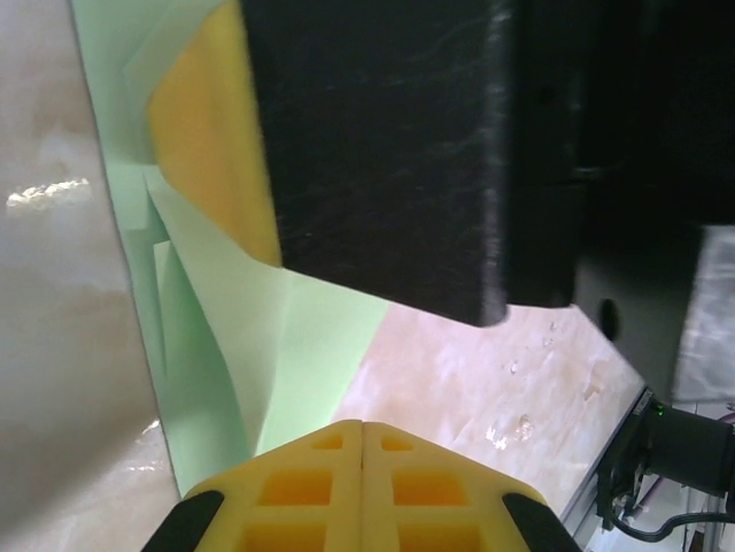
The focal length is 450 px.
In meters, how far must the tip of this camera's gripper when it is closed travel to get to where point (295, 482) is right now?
0.025

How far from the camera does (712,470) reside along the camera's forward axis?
0.353m

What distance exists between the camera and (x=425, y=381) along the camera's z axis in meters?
0.170

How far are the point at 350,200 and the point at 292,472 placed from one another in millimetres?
44

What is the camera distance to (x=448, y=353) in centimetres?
17.8

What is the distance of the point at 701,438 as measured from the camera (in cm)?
36.4

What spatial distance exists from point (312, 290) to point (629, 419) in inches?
15.08

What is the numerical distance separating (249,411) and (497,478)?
0.227ft

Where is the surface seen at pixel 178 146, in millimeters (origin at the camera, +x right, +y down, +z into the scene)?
(-30, -22, 75)

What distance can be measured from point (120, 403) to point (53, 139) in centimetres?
5.3

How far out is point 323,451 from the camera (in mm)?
77

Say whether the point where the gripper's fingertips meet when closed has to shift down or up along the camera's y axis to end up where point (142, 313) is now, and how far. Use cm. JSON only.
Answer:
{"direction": "up", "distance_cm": 2.7}

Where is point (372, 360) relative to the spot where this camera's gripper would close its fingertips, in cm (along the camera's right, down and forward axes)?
(0.3, -0.8, 5.4)

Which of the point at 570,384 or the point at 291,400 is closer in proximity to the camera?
the point at 291,400

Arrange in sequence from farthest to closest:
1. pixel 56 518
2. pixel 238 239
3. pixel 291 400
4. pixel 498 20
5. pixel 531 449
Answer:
pixel 531 449, pixel 291 400, pixel 56 518, pixel 238 239, pixel 498 20

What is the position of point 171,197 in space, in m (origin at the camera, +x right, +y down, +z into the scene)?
(-0.040, -0.017, 0.095)

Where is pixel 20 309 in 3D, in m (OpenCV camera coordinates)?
(-0.060, 0.005, 0.079)

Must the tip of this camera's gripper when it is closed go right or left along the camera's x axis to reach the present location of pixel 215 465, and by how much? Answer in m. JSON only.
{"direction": "left", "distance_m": 0.037}

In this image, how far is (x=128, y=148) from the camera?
0.288 ft

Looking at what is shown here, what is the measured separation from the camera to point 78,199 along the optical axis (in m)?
0.083

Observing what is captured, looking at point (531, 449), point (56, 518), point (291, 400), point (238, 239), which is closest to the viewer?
point (238, 239)

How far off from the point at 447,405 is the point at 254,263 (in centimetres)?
10.9

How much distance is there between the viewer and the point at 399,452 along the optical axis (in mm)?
76

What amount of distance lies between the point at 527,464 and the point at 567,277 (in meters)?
0.221

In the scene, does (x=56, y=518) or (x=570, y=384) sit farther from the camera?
(x=570, y=384)

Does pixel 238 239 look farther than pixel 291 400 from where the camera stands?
No

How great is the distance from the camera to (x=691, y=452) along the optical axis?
36.5 centimetres
